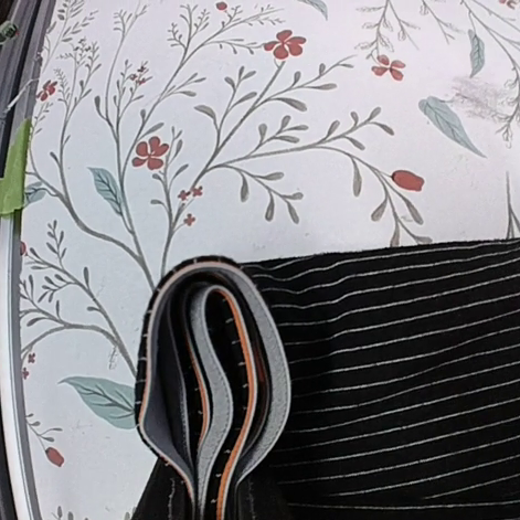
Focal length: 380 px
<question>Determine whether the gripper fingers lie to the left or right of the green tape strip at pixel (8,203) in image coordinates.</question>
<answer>Right.</answer>
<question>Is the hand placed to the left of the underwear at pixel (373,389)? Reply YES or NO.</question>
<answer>YES.</answer>
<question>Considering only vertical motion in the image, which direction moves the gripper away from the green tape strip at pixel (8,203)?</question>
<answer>Down.</answer>
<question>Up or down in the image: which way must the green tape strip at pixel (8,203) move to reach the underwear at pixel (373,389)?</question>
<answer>Down.</answer>
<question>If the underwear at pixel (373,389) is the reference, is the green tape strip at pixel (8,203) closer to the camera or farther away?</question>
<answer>Farther.</answer>
